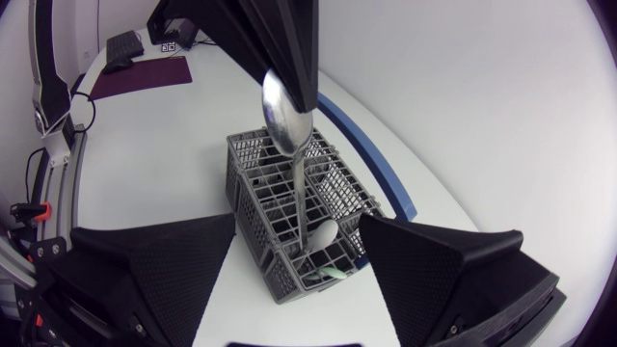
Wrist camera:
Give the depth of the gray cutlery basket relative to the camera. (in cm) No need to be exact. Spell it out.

Twenty-four centimetres.

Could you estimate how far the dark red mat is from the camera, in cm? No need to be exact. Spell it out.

Sixty centimetres.

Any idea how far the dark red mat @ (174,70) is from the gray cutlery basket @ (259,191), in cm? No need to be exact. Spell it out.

Sixty-one centimetres.

